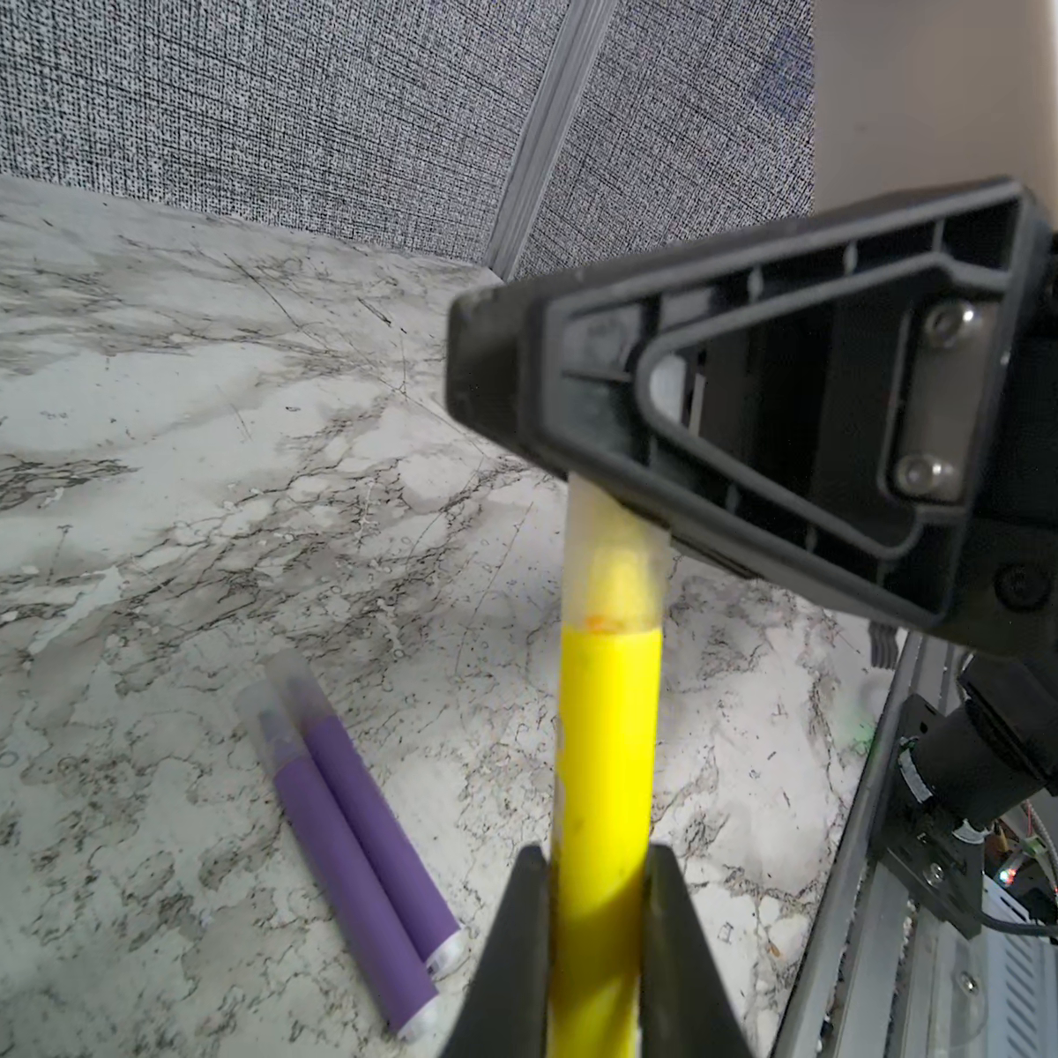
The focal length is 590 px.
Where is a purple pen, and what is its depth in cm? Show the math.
Position in the image: (394, 857)
Edges: (283, 652), (452, 965)
Size in pixels = √((452 − 283)² + (965 − 652)²) = 356 px
Real size ≈ 13.2 cm
Depth = focal length × real size / size in pixels = 590 × 13.2 / 356 = 21.9 cm
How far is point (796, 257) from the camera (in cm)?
7.3
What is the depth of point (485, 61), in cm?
69.9
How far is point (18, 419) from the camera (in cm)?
28.3
